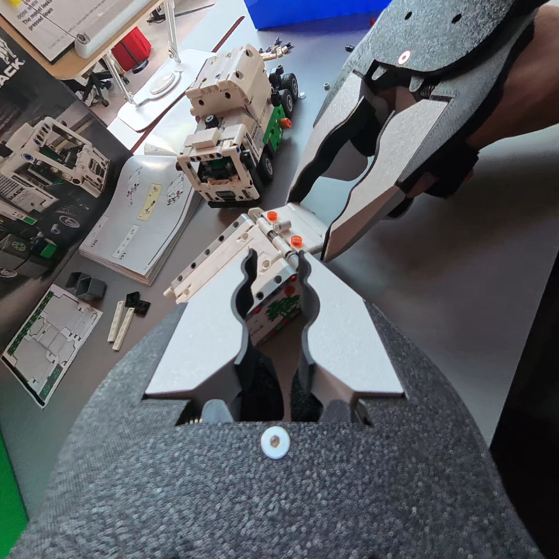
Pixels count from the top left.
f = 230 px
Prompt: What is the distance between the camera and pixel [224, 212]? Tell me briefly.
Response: In camera coordinates, pixel [224, 212] has a depth of 28.9 cm.

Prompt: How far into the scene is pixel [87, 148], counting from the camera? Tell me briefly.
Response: The depth of pixel [87, 148] is 34.9 cm.

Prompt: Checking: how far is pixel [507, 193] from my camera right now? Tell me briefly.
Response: The depth of pixel [507, 193] is 18.6 cm.

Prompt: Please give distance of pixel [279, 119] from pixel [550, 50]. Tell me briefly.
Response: The vector from pixel [279, 119] to pixel [550, 50] has a length of 22.6 cm.

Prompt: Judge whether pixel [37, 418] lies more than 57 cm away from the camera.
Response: No.

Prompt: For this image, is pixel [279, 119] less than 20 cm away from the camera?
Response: No.

